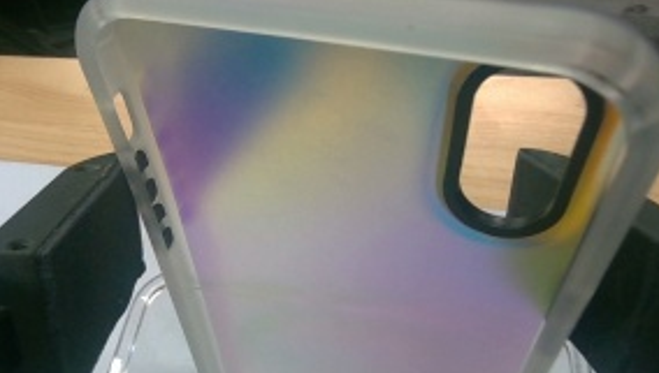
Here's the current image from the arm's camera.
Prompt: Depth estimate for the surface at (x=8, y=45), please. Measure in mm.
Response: 1267 millimeters

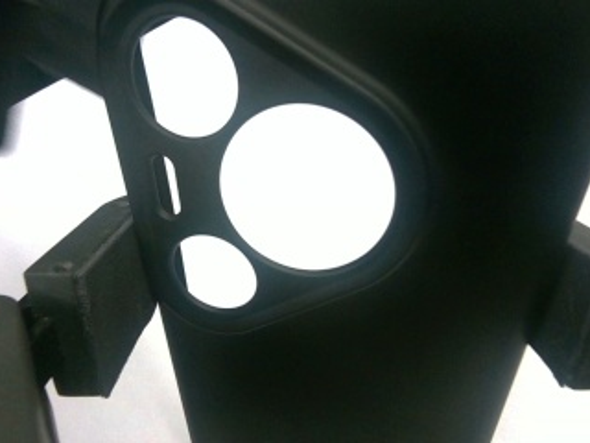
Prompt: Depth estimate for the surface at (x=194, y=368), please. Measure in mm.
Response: 93 millimeters

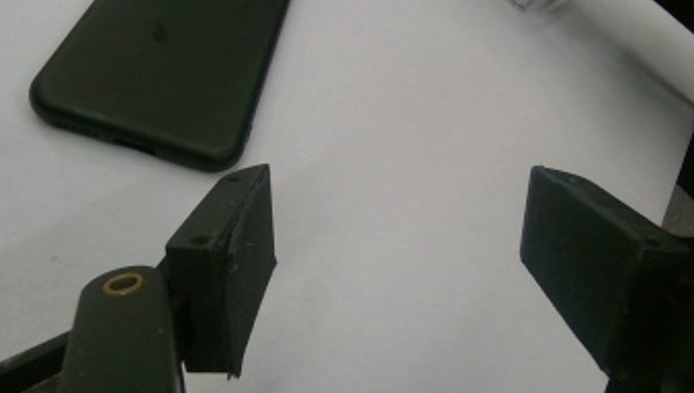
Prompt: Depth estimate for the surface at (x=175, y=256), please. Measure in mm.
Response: 71 millimeters

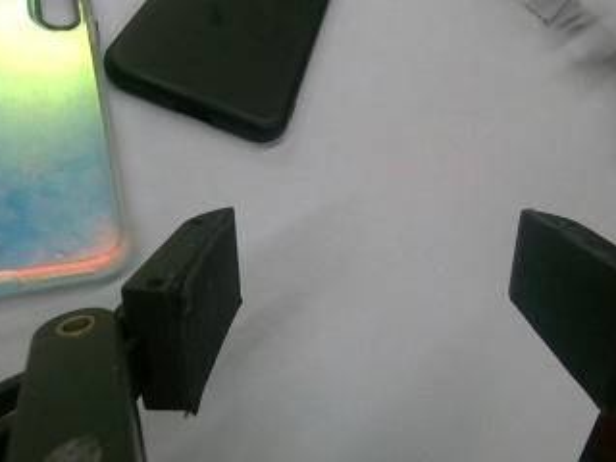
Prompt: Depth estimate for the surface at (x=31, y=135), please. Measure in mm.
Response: 154 millimeters

